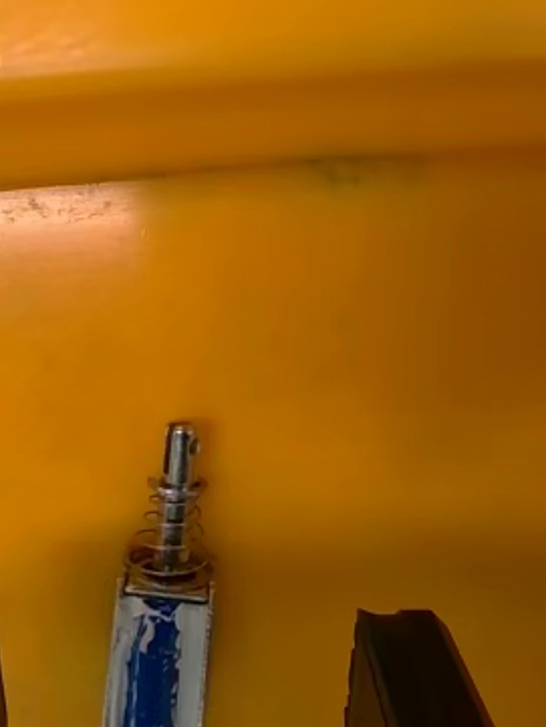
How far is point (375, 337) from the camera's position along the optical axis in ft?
0.431

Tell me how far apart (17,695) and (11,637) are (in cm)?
1.0

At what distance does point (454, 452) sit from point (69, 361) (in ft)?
0.212

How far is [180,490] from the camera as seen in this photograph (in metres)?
0.128

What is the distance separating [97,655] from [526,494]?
0.076 m

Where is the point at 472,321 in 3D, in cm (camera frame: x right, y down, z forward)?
(3.2, -0.7, 13.2)

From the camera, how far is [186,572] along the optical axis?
0.129 m

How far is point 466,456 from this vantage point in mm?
136

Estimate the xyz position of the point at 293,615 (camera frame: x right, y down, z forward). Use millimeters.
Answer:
(3, 42, 139)

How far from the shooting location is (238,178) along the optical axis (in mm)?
125

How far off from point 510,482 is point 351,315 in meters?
0.038

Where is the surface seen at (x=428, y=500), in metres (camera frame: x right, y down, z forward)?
(0.025, 0.022, 0.137)

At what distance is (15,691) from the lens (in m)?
0.138

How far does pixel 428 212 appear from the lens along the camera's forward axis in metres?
0.128

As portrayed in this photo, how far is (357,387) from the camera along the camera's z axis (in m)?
0.133

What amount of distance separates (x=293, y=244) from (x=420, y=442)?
0.126 feet

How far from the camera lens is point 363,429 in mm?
134

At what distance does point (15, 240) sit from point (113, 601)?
6.3 cm
